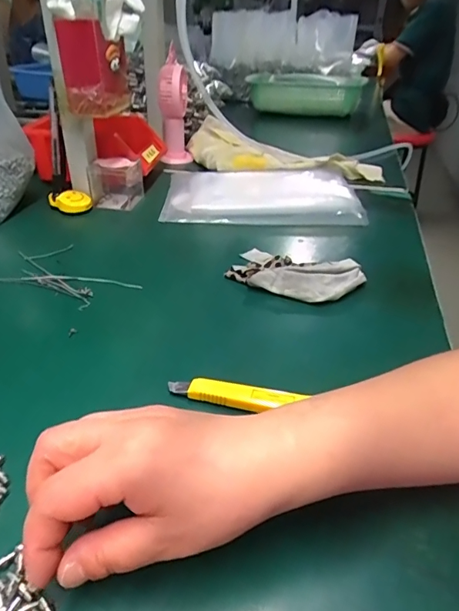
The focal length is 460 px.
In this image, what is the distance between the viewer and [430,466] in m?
0.254

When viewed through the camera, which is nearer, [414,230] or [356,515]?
[356,515]

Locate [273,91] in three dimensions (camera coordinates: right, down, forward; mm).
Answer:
(116, -570, 1227)

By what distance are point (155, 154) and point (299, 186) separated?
0.238 m

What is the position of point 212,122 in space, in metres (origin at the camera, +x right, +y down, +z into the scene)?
(-0.031, -0.339, 0.857)

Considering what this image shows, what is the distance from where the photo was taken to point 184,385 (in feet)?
1.121

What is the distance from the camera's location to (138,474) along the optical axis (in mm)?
199

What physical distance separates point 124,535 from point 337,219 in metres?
0.477

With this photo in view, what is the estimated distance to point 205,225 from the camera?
565 millimetres

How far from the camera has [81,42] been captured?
20.13 inches

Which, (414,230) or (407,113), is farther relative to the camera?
(407,113)

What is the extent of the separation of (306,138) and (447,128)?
5.111 ft

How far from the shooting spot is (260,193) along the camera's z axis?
0.638m

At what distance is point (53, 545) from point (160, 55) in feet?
2.690

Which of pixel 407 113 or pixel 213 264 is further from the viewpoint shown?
pixel 407 113

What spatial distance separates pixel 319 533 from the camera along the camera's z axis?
0.829ft

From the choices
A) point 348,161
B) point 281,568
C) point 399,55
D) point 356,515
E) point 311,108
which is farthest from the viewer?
point 399,55

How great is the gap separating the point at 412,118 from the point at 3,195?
2.361 m

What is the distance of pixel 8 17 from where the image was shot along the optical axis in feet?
4.214

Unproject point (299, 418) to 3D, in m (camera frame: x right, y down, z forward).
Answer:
(0.036, 0.058, 0.238)

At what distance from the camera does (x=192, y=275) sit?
0.578m

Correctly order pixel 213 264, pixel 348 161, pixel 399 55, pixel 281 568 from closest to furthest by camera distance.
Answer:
pixel 281 568 → pixel 213 264 → pixel 348 161 → pixel 399 55

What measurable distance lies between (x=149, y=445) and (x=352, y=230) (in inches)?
17.56
